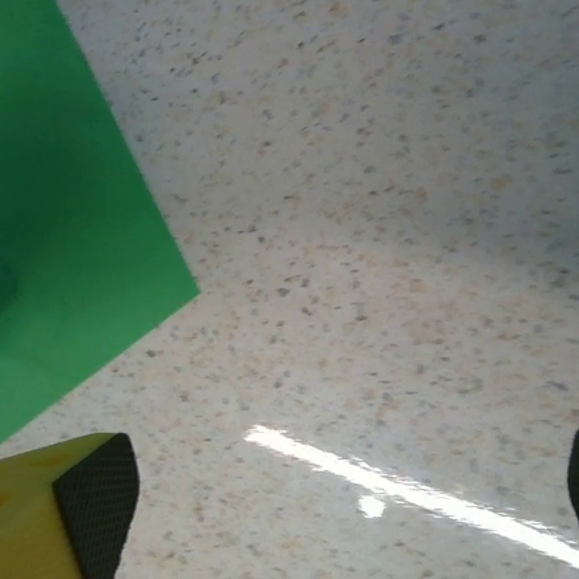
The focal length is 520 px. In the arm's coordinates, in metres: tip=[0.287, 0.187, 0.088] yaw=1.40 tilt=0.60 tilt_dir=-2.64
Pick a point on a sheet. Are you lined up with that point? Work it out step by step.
Sheet: pixel (32, 221)
Spot straight below the gripper: (451, 373)
Error right in the picture: about -0.201 m
Error up in the picture: about 0.059 m
Picture right, in the arm's axes = (cos(yaw), sin(yaw)) = (cos(1.40), sin(1.40)) = (0.170, 0.985)
Picture up, in the arm's axes = (-sin(yaw), cos(yaw)) = (-0.985, 0.170)
Move = error right * picture right + error up * picture up = -0.201 * (0.170, 0.985) + 0.059 * (-0.985, 0.170) = (-0.092, -0.188) m
New position = tip + move = (0.287, 0.187) + (-0.092, -0.188) = (0.195, -0.001) m
Length of the move = sqrt((-0.092)^2 + (-0.188)^2) = 0.209 m
Lined up (within 0.02 m)? 0.209 >= 0.02, so no
